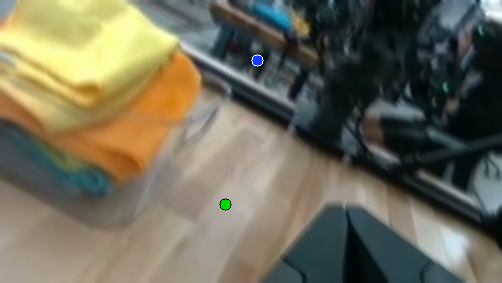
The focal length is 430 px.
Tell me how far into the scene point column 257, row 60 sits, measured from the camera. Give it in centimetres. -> 253.6 centimetres
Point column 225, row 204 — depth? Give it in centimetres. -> 47.0 centimetres
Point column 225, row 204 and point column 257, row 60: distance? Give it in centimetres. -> 213.4 centimetres
